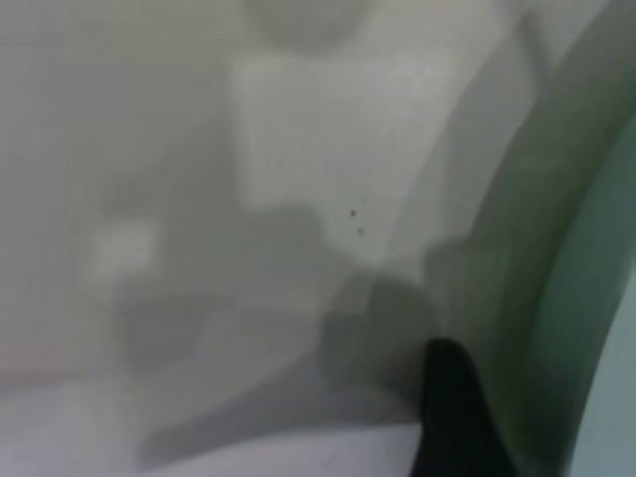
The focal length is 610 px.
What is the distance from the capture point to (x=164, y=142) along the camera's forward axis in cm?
9.0

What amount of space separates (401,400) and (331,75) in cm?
6.8

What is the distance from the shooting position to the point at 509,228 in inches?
4.78

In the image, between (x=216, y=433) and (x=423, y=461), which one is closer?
(x=423, y=461)

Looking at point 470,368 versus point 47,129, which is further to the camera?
point 470,368

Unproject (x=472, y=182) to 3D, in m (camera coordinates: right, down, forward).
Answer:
(0.028, -0.012, 0.115)

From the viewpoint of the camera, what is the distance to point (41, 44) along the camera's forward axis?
80 millimetres

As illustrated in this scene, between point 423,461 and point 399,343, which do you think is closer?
point 423,461

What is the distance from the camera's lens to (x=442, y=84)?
105mm

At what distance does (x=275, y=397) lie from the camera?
11.2 centimetres

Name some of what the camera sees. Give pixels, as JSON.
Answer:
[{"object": "green plate", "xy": [605, 329]}]

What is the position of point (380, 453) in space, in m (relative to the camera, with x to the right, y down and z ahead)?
(0.011, 0.042, 0.125)

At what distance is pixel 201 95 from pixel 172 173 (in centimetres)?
1.2

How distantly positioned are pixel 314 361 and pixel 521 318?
0.153 ft

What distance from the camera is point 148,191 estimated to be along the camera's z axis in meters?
0.091

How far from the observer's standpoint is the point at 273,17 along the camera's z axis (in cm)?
9.1

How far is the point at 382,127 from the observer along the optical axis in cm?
10.0
